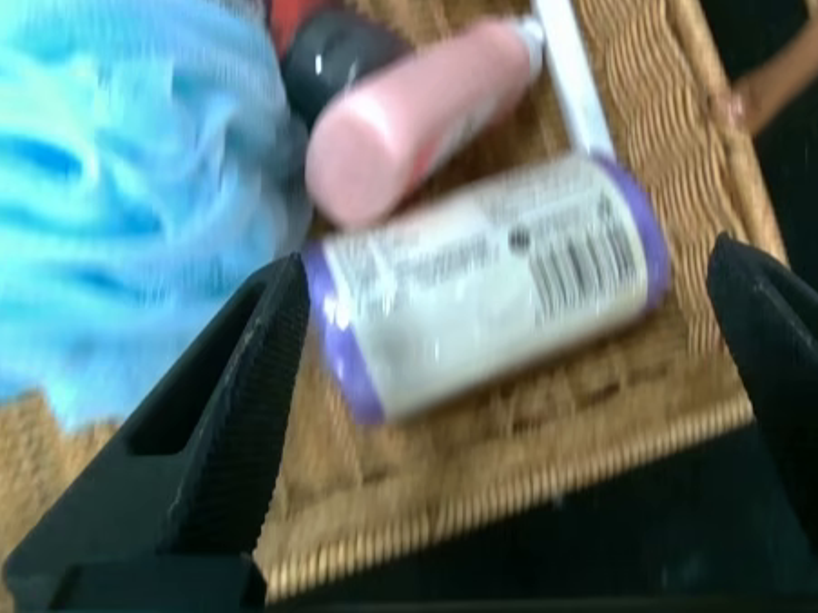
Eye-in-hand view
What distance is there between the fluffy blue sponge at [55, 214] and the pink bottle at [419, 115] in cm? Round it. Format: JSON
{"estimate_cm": 10}
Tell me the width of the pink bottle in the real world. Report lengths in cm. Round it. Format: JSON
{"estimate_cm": 4}
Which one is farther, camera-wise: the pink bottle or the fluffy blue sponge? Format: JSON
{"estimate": "pink bottle"}
